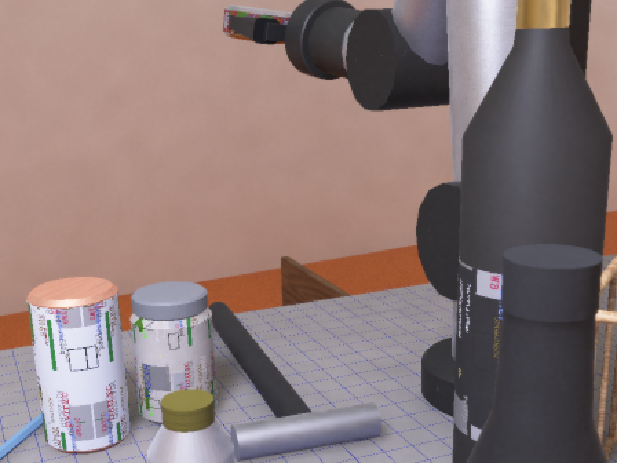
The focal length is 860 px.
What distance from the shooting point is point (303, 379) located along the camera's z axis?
2.495 feet

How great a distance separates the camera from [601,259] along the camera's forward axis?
0.269 metres

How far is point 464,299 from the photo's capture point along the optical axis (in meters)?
0.550

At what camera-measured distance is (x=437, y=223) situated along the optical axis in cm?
67.7

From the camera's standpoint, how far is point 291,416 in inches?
24.72

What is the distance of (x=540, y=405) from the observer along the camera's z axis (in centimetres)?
27.1

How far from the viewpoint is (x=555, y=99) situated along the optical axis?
50.3 centimetres

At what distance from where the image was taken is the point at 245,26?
948mm

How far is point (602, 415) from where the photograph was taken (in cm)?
57.3
